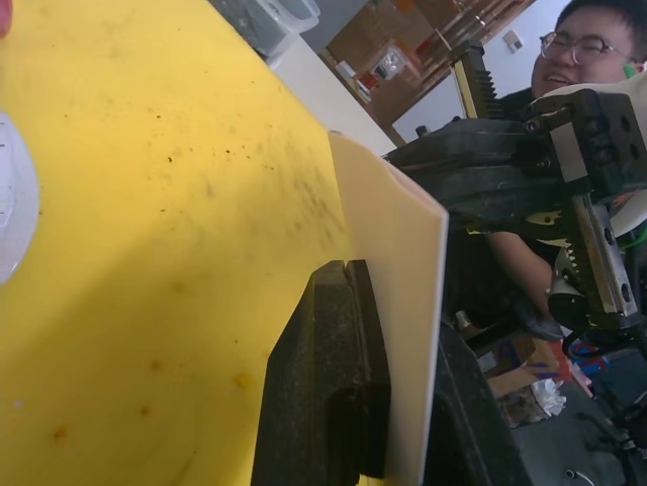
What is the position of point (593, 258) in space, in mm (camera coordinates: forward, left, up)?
(133, -91, -5)

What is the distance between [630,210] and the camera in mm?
146

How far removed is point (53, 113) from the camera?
0.506 feet

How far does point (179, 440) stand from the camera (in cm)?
12.3

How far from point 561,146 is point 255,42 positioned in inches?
11.85

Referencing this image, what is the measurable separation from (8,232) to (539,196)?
16.1cm

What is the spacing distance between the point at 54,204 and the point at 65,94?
2.33 inches

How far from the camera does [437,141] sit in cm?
10.8

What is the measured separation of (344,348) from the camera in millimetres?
62

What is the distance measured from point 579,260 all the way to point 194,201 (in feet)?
0.53

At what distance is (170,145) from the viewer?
0.642 ft

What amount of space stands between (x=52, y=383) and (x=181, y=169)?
113 mm

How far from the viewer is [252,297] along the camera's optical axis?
0.18 m

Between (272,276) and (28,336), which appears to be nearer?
(28,336)

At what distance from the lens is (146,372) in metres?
0.13

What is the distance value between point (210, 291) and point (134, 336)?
39 millimetres

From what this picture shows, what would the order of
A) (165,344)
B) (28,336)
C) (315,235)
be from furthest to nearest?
1. (315,235)
2. (165,344)
3. (28,336)

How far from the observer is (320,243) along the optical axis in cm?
25.0

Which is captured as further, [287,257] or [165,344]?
[287,257]

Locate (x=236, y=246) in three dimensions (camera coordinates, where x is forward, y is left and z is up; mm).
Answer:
(191, 43, -1)

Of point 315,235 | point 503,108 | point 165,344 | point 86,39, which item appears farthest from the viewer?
point 315,235

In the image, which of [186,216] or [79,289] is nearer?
[79,289]

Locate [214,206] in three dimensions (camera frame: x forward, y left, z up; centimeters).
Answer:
(19.6, 5.5, 1.9)
